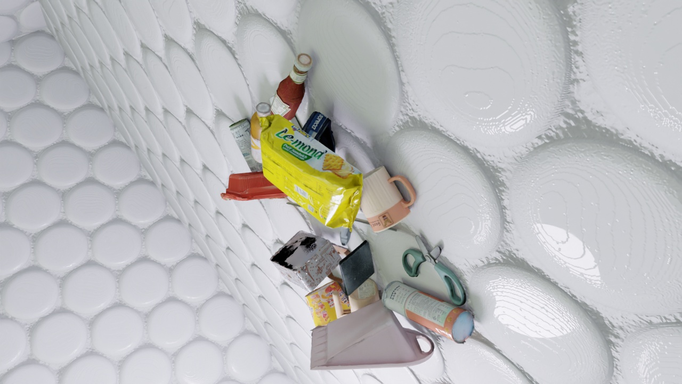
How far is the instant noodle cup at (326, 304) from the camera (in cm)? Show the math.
Edges: (311, 314), (347, 296)
Actual span parallel to the image plane ≈ 12.1 cm
Apparent span = √((347 - 311)² + (314 - 296)²) = 40 px
Focal length ≈ 490 px
Distance from the camera = focal length × actual span / apparent span = 490 × 12.1 / 40 = 148.2 cm
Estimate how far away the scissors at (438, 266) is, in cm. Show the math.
Edges: (401, 257), (466, 297)
Actual span parallel to the image plane ≈ 16.0 cm
Apparent span = √((466 - 401)² + (297 - 257)²) = 76 px
Distance from the camera = focal length × actual span / apparent span = 490 × 16.0 / 76 = 103.2 cm
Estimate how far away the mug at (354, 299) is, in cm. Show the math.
Edges: (334, 306), (378, 290)
Actual span parallel to the image plane ≈ 12.5 cm
Apparent span = √((378 - 334)² + (306 - 290)²) = 47 px
Distance from the camera = focal length × actual span / apparent span = 490 × 12.5 / 47 = 130.3 cm
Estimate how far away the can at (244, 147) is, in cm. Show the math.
Edges: (240, 119), (254, 172)
Actual span parallel to the image plane ≈ 15.3 cm
Apparent span = √((254 - 240)² + (172 - 119)²) = 55 px
Distance from the camera = focal length × actual span / apparent span = 490 × 15.3 / 55 = 136.3 cm
